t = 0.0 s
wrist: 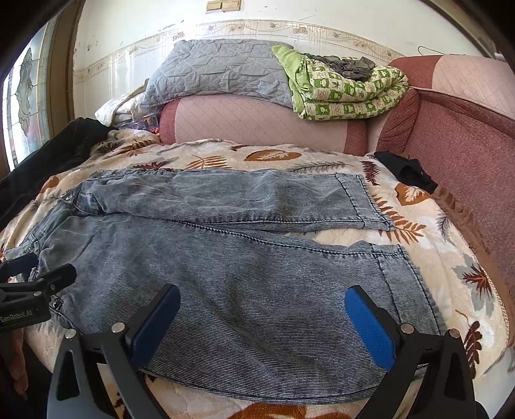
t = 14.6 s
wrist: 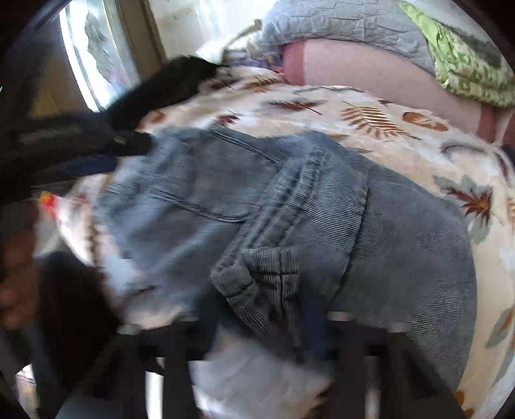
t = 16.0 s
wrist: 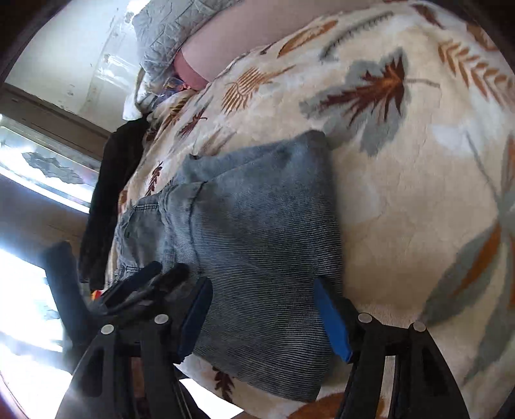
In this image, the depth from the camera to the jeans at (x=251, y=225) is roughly 14.1 cm.
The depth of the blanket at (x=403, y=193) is 9.6 cm.
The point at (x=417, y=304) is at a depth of 7.2 cm.
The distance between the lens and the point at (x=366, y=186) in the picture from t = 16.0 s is 11.3 cm.
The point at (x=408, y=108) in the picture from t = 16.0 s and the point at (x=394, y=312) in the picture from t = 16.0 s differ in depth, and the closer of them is the point at (x=394, y=312) in the picture from t = 16.0 s.
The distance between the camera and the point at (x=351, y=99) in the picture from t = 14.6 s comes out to 36.0 cm.
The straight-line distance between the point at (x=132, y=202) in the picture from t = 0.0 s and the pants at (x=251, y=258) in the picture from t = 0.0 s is 18.9 cm.
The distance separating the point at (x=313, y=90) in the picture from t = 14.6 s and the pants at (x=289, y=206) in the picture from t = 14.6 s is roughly 44.9 cm.
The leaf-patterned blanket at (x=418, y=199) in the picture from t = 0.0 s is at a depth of 34.8 cm.
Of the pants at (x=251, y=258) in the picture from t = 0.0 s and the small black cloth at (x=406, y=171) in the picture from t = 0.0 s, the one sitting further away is the small black cloth.
